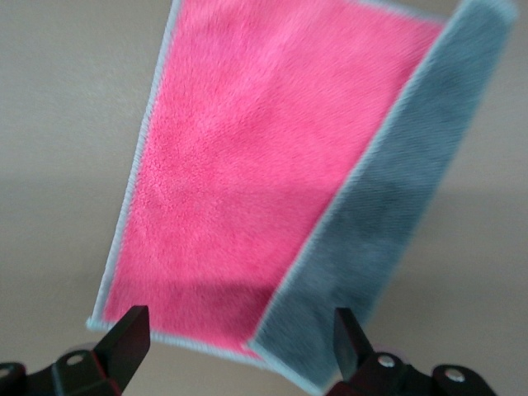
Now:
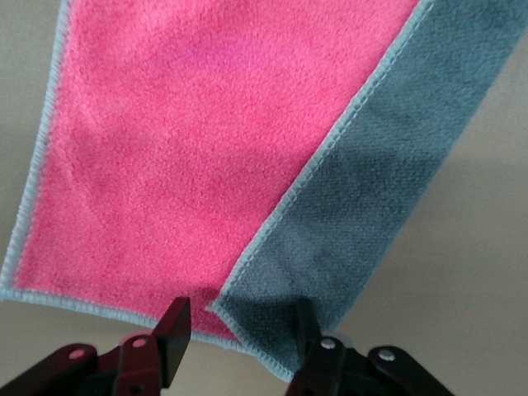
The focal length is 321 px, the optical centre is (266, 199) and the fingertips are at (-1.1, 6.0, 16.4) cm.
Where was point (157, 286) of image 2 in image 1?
[207, 317]
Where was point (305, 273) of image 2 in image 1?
[327, 306]
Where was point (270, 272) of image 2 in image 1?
[298, 308]
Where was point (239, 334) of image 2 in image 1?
[273, 361]
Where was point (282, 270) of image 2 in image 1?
[307, 305]
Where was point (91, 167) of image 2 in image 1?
[160, 228]
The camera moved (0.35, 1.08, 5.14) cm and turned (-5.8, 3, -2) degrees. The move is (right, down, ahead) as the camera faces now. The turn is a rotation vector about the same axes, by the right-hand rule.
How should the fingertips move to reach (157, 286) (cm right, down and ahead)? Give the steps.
Match in image 1: (207, 317)
Lens distortion: small
With the camera's turn undone = (207, 317) rotated by (5.8, -3, 2) degrees = (188, 280)
Parallax in x = 188 - 157 = 31 px
Pixels from centre = 188 - 266 = -78 px
Depth = (focal length · move right - pixels from centre · move ahead) / parallax = (321 · 0.35 - (-78) · 5.14) / 31 = (112.35 - (-400.92)) / 31 = 513.27 / 31 = 16.6 cm
Right of the camera = (x - centre x) · depth / focal length = (157 - 266) · 16.6 / 321 = -5.6 cm
Down from the camera = (y - centre y) · depth / focal length = (286 - 199) · 16.6 / 321 = 4.5 cm
Offset = (right, down, depth) - fingertips = (-5.6, 4.5, 16.6) - (-1.1, 6.0, 16.4) = (-4.5, -1.5, 0.2) cm
Between the fingers? maybe
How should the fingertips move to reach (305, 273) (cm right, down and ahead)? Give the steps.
Match in image 1: (327, 306)
Lens distortion: small
With the camera's turn undone = (327, 306) rotated by (5.8, -3, 2) degrees = (305, 272)
Parallax in y = 272 - 273 = -1 px, too small to triangulate
Estimated depth ≈ 15.9 cm
Right of the camera = (x - centre x) · depth / focal length = (305 - 266) · 15.9 / 321 = 1.9 cm
Down from the camera = (y - centre y) · depth / focal length = (273 - 199) · 15.9 / 321 = 3.7 cm
Offset = (right, down, depth) - fingertips = (1.9, 3.7, 15.9) - (-1.1, 6.0, 16.4) = (3.0, -2.3, -0.5) cm
Between the fingers? no
